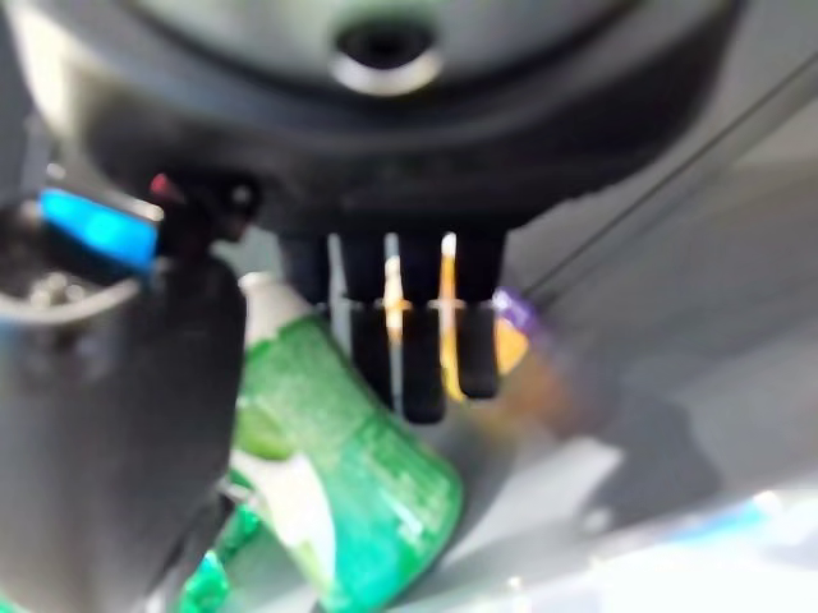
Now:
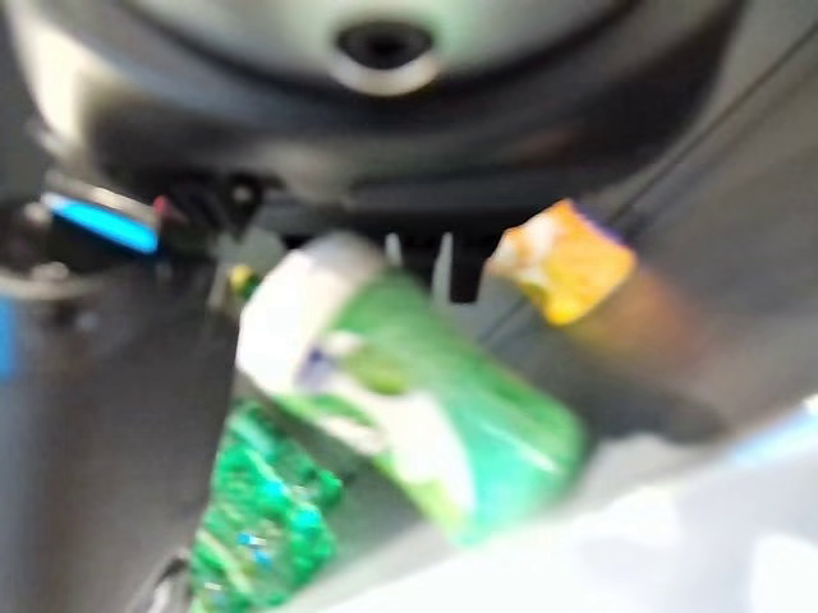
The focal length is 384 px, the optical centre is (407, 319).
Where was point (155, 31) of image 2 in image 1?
on the gripper
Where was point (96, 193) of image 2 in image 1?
moved
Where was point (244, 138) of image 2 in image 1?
on the gripper
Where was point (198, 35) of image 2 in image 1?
on the gripper
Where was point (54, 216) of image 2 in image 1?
on the gripper
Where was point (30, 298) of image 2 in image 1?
moved
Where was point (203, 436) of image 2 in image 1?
on the gripper
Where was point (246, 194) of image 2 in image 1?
on the gripper
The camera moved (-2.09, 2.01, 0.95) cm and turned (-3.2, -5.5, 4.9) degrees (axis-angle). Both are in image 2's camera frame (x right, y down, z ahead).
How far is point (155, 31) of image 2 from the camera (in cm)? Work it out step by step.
Same point in image 1: it moves with the camera, so can't triangulate
Depth ≈ 4.3 cm
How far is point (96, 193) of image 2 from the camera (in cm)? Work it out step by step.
Same point in image 1: it moved, so can't triangulate
Depth ≈ 5.6 cm
